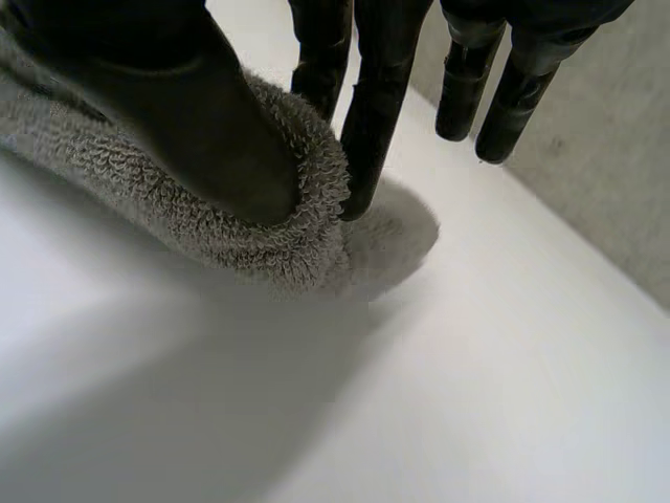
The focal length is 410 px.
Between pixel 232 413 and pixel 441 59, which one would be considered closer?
pixel 232 413

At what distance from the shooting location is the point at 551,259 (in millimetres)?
466

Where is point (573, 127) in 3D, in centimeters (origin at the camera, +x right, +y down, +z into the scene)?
(35.5, -17.7, 60.0)

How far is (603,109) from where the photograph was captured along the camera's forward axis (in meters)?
0.573

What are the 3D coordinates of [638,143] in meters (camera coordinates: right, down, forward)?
(0.420, -0.144, 0.559)

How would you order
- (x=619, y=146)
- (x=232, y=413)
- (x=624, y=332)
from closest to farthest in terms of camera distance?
(x=232, y=413) < (x=624, y=332) < (x=619, y=146)

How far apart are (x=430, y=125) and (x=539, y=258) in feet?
0.849

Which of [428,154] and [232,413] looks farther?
[428,154]

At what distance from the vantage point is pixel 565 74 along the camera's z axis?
58.9 cm

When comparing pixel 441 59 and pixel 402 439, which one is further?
pixel 441 59

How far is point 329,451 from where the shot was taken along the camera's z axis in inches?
7.79

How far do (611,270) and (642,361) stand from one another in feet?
0.735

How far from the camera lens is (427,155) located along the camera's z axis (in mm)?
492

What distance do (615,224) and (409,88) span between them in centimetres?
38.5

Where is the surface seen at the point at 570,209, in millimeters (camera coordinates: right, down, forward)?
(364, -60, 625)

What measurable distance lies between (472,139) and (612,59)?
0.677 ft

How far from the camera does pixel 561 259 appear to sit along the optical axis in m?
0.485

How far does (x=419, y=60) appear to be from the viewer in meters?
0.706

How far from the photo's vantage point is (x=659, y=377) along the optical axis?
38.3 cm

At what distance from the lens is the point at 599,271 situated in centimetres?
53.8

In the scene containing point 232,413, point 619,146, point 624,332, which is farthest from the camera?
point 619,146

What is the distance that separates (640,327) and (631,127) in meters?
0.280

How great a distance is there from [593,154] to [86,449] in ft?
2.222
